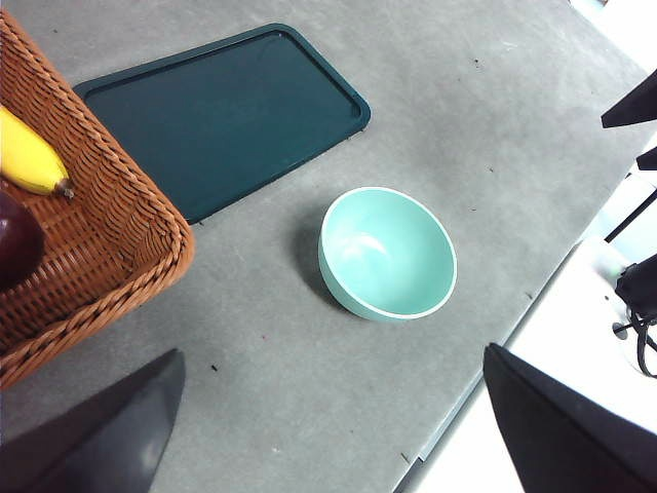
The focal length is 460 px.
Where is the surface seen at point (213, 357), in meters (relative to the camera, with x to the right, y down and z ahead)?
(-0.091, 0.082, 0.344)

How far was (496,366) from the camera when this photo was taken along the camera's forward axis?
0.368 feet

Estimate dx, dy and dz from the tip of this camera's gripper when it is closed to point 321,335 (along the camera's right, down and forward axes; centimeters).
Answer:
(-1.3, 4.3, 26.0)

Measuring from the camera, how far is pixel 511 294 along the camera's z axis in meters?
0.48

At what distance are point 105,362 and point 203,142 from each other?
210mm

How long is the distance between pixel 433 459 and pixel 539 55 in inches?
25.21

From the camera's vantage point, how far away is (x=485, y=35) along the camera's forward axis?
0.71 meters

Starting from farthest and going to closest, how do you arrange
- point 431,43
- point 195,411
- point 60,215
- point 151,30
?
point 431,43 > point 151,30 > point 60,215 > point 195,411

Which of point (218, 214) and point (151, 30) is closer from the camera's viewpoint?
point (218, 214)

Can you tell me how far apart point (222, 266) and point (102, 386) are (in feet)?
0.40

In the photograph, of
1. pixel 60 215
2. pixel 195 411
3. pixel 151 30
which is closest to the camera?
pixel 195 411

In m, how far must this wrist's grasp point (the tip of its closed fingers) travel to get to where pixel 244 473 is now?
0.24

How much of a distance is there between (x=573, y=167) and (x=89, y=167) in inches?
22.39

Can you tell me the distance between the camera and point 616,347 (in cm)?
48.8

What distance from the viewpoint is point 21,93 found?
353 mm

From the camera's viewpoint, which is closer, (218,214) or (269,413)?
(269,413)

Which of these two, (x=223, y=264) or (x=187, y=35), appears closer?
(x=223, y=264)

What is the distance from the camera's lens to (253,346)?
358 millimetres

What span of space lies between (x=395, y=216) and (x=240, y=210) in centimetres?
14.0

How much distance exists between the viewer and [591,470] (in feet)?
0.26

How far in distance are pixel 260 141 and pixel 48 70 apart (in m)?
0.18

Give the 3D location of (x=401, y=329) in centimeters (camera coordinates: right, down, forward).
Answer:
(5.8, 7.3, 41.3)

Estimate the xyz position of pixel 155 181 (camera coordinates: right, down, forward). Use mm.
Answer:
(-152, -55, 393)

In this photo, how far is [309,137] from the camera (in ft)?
1.57

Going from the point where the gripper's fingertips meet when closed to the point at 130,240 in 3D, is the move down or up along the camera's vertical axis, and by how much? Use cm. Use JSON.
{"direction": "up", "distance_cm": 3.4}

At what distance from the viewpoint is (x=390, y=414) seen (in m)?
0.37

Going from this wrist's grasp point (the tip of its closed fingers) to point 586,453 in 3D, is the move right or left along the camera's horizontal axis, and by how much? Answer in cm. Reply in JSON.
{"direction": "right", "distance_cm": 4.1}
